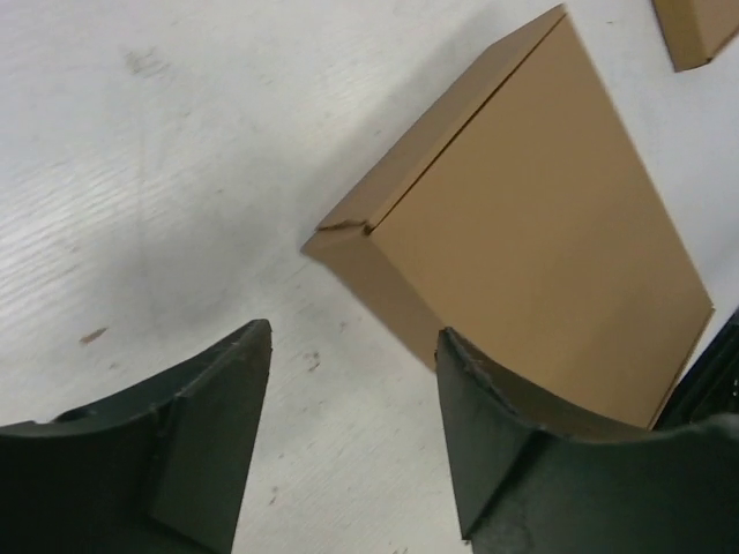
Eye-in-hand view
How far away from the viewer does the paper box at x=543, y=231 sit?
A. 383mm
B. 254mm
B. 254mm
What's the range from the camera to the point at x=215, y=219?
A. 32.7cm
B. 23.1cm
B. 23.1cm
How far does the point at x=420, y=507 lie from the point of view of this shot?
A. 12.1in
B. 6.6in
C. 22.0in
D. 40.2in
A. 12.1in
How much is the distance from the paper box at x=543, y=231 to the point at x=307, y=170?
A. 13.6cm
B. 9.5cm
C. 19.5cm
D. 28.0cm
A. 13.6cm
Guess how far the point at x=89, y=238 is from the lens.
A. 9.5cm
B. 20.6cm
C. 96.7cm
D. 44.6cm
B. 20.6cm
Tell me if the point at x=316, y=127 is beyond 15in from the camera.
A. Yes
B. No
B. No
